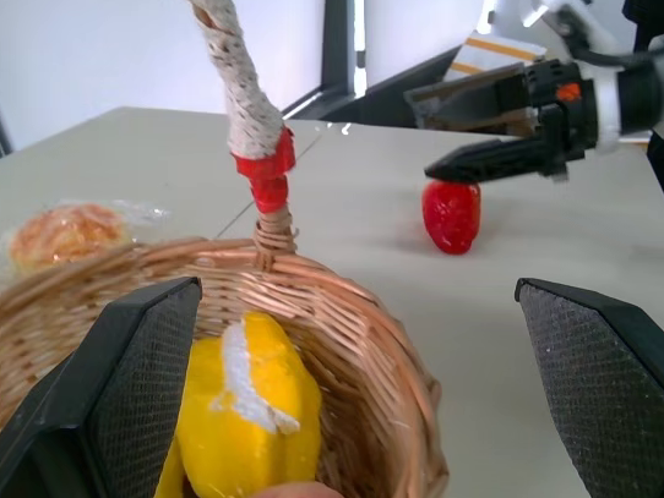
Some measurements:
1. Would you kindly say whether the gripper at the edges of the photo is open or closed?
It is open.
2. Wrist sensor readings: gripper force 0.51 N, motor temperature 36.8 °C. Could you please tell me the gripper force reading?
The gripper force reading is 0.51 N.
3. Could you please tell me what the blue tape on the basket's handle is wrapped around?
The tape on the handle is actually red rather than blue, and it is wrapped around the lower part of the handle.
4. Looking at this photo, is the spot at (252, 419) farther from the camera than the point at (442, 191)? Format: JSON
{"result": false}
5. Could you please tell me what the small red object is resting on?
The small red object is resting on the pale tabletop, beneath the other gripper.
